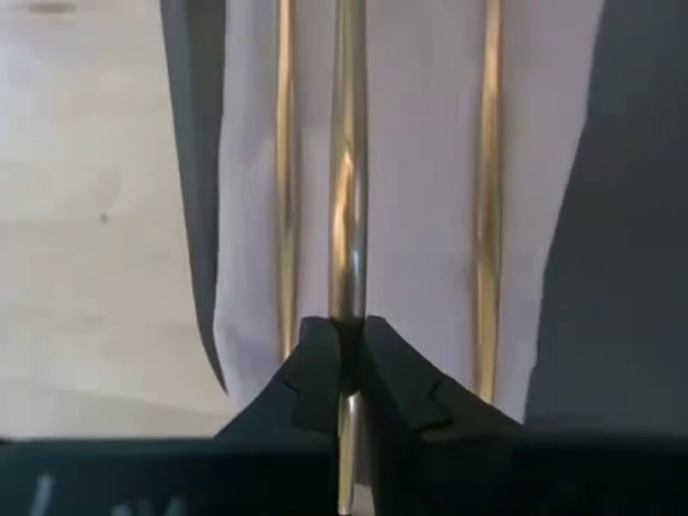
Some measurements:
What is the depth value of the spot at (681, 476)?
Somewhere near 36 mm.

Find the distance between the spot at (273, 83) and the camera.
155 mm from the camera.

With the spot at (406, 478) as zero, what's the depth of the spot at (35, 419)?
About 193 mm further away.

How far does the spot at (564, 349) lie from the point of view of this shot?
Estimated at 162 mm.

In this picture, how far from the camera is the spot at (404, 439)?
The camera is 66 mm from the spot at (404, 439).

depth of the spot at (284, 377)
Its depth is about 70 mm.

